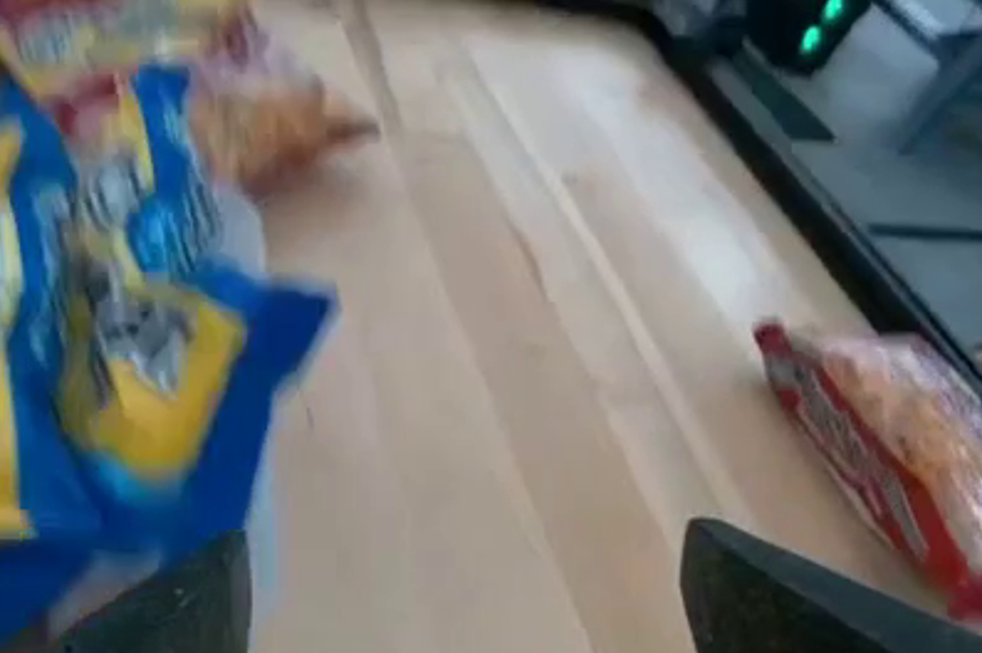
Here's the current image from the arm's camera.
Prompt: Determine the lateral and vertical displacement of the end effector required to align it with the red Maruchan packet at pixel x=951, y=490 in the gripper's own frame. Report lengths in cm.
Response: Move the gripper 19.5 cm to the right and 6.0 cm down.

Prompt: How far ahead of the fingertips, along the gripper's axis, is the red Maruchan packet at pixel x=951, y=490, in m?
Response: 0.163 m.

